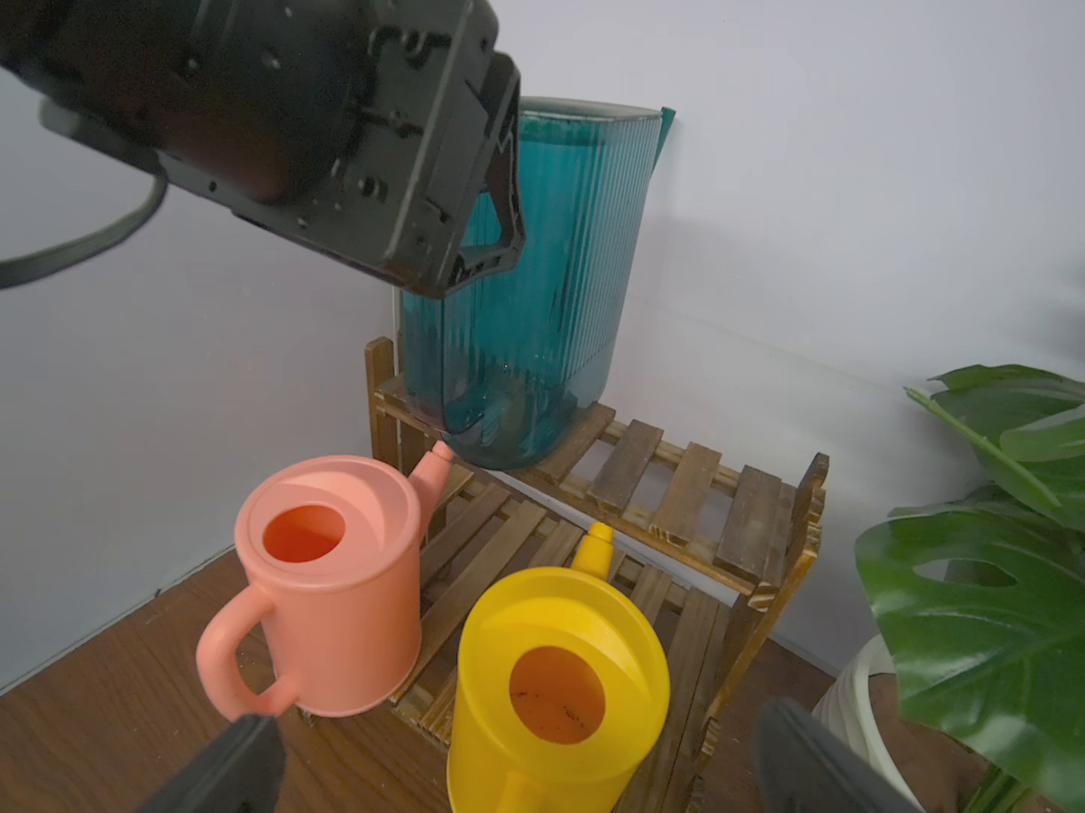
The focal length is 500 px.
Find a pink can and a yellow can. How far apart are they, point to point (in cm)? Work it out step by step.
Pink can: at (336, 618), depth ≈ 26.4 cm
Yellow can: at (537, 788), depth ≈ 18.9 cm
Offset across the image ≈ 10.6 cm
Depth offset = 26.4 - 18.9 = 7.5 cm
Distance = √(offset across the image² + depth offset²) = √(10.6² + 7.5²) = 13.0 cm
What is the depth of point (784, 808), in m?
0.084
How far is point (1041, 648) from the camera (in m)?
0.189
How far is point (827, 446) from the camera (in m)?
0.464
